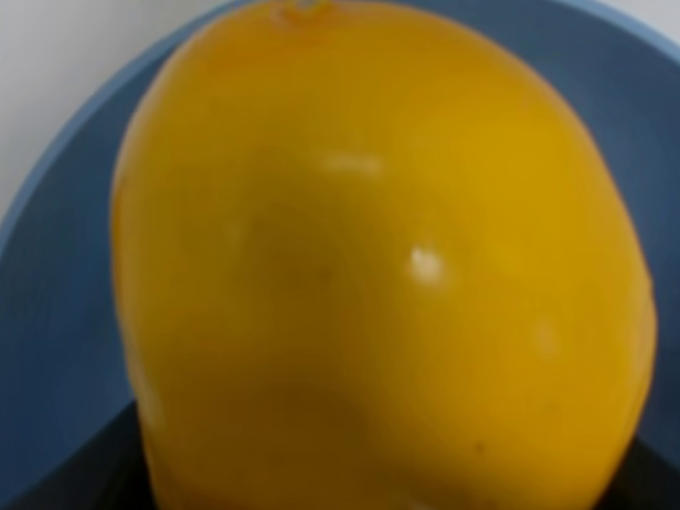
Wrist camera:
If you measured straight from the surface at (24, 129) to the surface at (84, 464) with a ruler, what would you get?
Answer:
194 millimeters.
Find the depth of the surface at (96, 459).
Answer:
103 millimeters.
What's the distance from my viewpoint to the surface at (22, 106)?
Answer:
259 millimeters.
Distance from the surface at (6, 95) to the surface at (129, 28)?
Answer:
55 millimeters.
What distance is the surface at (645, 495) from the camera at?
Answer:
99 millimeters.
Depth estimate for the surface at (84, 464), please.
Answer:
101 millimeters.
